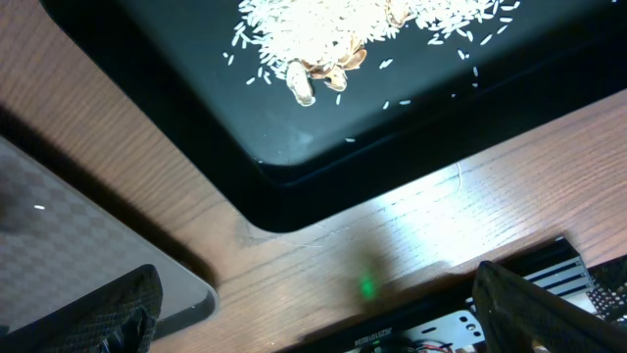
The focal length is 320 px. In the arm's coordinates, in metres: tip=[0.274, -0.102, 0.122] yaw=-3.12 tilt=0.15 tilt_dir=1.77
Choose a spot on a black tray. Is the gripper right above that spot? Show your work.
Black tray: pixel (266, 146)
Going straight down, the gripper lands at: (306, 116)
Error right in the picture ≈ -0.027 m
Error up in the picture ≈ -0.022 m
Picture right, in the arm's axes = (cos(yaw), sin(yaw)) = (cos(-3.12), sin(-3.12)) = (-1.000, -0.022)
Picture up, in the arm's axes = (-sin(yaw), cos(yaw)) = (0.022, -1.000)
Move = error right × picture right + error up × picture up = -0.027 × (-1.000, -0.022) + (-0.022) × (0.022, -1.000) = (0.027, 0.023) m
Goal = tip + move = (0.274, -0.102) + (0.027, 0.023) = (0.301, -0.079) m
Distance to move = √(0.027² + 0.023²) = 0.035 m
Lined up (within 0.02 m)? 0.035 ≥ 0.02, so no
